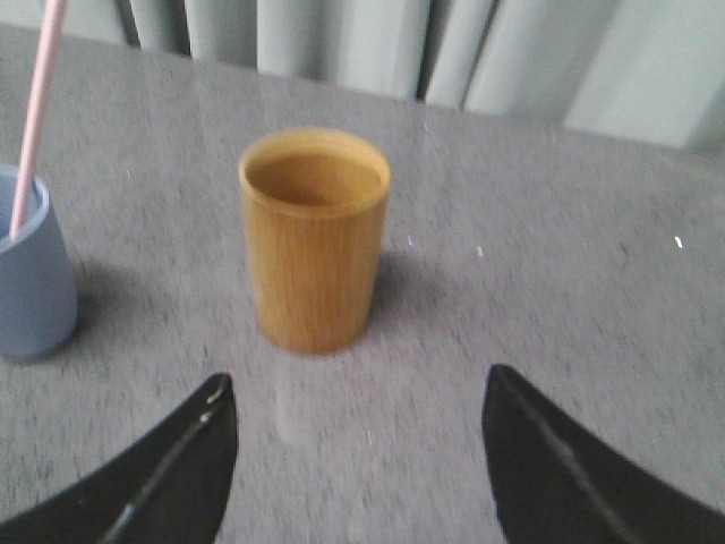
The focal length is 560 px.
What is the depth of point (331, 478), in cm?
31.2
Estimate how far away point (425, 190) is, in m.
0.51
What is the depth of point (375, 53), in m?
0.61
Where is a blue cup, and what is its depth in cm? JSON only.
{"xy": [39, 299], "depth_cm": 31.7}
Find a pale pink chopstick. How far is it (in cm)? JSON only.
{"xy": [47, 57], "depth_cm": 27.1}
